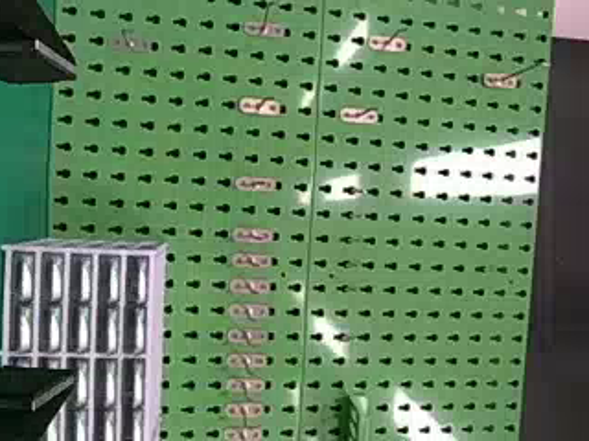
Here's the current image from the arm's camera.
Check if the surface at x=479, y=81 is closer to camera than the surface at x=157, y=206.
No.
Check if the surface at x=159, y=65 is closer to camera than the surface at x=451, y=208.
Yes.
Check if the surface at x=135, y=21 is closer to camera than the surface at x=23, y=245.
No.
